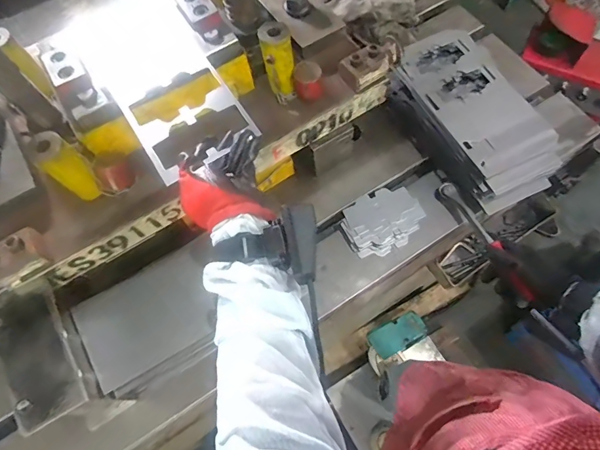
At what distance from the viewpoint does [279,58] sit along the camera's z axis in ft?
1.716

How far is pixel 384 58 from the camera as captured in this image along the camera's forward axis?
56.2 centimetres

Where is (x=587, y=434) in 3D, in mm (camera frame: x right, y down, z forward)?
(179, 130, 235)

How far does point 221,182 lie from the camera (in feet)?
1.320

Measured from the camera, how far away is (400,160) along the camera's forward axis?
68.5 centimetres

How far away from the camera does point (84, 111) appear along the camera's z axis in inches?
19.51

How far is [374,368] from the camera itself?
4.025ft

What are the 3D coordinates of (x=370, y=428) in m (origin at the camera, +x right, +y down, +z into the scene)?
(0.223, 0.640, 1.249)

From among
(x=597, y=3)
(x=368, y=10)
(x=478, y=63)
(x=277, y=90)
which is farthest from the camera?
(x=597, y=3)

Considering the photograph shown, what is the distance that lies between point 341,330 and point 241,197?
1.069 metres

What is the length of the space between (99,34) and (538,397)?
29.28 inches

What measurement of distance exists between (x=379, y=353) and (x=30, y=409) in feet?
3.126

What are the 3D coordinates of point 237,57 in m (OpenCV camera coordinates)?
(-0.082, -0.223, 0.540)

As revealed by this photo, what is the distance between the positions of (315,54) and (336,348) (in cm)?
100.4

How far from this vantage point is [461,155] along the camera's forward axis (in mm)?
596

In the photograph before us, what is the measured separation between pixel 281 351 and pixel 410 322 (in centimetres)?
106.2

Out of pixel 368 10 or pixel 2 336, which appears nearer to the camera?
pixel 2 336

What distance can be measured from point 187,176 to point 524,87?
700 mm

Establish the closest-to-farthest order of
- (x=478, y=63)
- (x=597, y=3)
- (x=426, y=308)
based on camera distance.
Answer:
(x=478, y=63) < (x=426, y=308) < (x=597, y=3)

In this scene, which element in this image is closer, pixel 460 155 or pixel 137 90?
pixel 137 90

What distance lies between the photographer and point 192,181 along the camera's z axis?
403 mm

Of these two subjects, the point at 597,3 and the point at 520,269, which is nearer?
the point at 520,269

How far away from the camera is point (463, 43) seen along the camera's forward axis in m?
0.662
